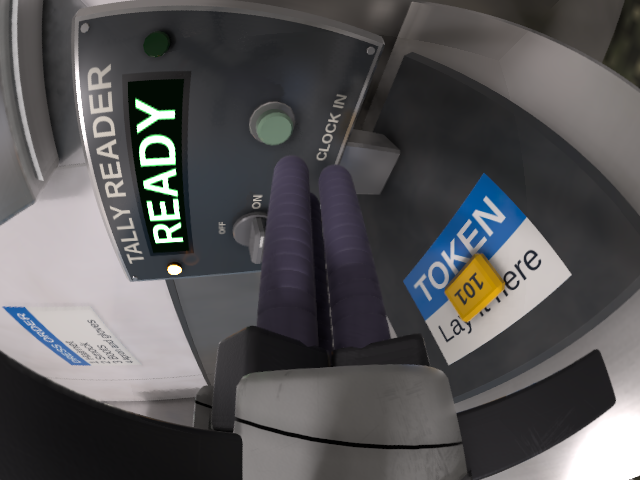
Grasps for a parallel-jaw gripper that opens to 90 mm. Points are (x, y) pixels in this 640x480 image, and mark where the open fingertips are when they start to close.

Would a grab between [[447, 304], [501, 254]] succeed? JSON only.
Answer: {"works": true}

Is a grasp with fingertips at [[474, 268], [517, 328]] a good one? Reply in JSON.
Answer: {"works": false, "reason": "finger_hits_object"}

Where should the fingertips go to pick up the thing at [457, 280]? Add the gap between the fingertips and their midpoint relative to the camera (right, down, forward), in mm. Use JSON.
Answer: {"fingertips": [[455, 259], [496, 316]], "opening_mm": 59, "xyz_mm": [123, 37, 182]}

